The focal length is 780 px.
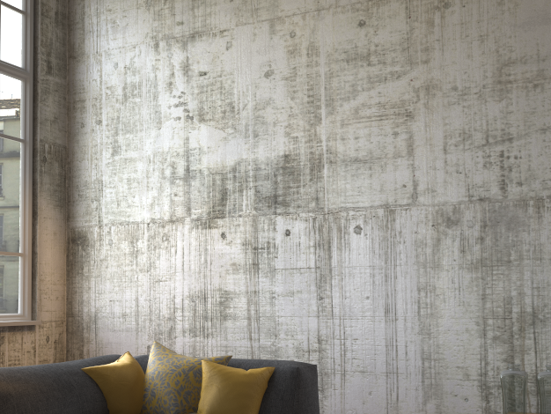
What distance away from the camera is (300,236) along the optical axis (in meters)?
6.40

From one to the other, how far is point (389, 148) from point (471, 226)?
0.88 m

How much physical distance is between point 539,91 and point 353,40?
1494mm

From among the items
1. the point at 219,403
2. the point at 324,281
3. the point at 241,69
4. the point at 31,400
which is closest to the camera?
the point at 31,400

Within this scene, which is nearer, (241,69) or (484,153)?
(484,153)

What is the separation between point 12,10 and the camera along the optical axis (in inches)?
278

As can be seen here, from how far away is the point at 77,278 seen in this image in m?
7.29

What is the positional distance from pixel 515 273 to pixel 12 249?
166 inches

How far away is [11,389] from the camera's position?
3.22 meters

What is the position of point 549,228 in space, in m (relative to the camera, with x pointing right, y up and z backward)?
(1.93, -0.16, -5.63)

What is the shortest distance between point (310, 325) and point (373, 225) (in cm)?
95

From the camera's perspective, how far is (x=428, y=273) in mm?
5939

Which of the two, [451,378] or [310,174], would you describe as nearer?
[451,378]

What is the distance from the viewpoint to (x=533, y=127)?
226 inches

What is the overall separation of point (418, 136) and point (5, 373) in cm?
380

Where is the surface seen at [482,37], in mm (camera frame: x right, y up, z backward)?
(1527, 1246, -5976)

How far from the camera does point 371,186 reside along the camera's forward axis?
620cm

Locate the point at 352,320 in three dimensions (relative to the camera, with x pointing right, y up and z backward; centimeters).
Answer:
(61, -89, -614)

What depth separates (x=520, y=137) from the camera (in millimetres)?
5784

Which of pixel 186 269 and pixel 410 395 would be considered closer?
pixel 410 395

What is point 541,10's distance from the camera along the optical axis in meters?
5.82

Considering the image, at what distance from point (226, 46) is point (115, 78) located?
3.88ft

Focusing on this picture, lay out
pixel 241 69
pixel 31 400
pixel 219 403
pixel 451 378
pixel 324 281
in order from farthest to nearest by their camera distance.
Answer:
pixel 241 69 → pixel 324 281 → pixel 451 378 → pixel 219 403 → pixel 31 400
